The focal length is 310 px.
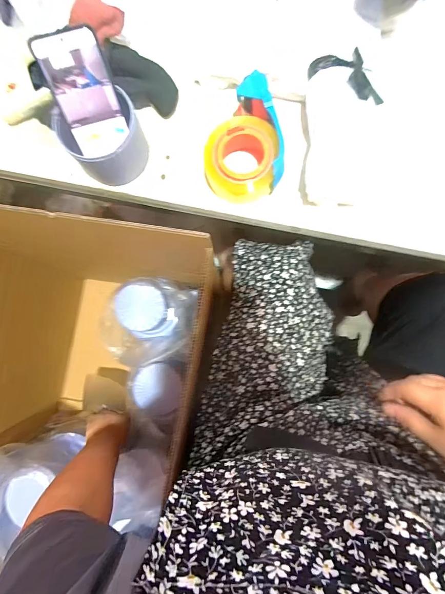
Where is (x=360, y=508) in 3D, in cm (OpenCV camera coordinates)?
(9.1, 14.0, 20.5)

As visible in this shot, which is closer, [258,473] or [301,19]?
[258,473]

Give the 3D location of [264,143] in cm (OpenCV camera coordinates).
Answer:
(5.7, -20.8, 41.7)

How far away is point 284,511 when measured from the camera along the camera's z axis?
0.693 ft

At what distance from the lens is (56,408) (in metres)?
1.01

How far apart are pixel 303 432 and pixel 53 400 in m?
0.88

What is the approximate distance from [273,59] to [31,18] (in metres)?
0.37

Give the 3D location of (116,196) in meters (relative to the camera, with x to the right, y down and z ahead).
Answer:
(-0.167, -0.158, 0.485)

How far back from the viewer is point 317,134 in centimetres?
44.0

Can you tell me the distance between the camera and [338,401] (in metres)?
0.42

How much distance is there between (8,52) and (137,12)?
25.1cm

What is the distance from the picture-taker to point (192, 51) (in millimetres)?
474

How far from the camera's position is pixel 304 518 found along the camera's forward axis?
20.6 centimetres

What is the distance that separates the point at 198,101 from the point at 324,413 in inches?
19.43

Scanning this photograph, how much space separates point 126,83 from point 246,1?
0.721 feet

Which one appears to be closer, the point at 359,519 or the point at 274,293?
the point at 359,519

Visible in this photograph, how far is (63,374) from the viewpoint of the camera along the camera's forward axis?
3.282 ft

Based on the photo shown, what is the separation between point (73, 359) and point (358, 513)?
1137mm

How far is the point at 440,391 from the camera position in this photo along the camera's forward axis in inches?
12.36

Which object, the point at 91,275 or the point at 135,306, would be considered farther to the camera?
the point at 91,275

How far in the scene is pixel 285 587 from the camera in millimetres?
162

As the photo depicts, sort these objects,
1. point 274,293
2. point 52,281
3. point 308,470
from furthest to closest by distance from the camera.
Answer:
point 52,281, point 274,293, point 308,470

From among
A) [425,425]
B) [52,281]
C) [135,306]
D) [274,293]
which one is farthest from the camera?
[52,281]
